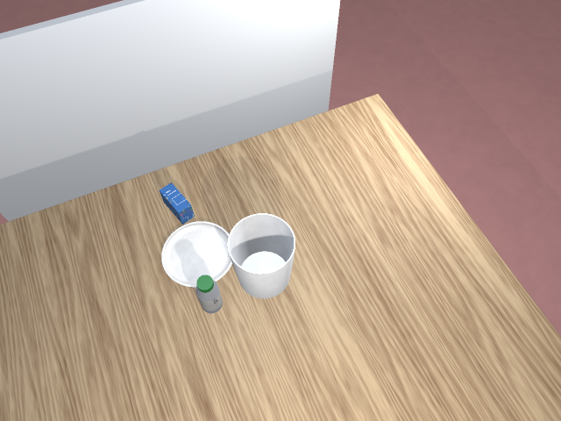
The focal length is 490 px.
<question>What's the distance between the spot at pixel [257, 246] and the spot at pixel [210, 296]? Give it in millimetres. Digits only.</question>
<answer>164</answer>
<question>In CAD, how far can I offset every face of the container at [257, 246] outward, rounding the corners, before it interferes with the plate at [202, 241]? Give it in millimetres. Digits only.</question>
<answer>15</answer>
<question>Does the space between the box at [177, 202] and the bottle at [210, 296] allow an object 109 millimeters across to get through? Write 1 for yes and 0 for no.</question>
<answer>1</answer>
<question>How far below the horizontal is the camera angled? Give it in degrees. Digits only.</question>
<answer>59</answer>
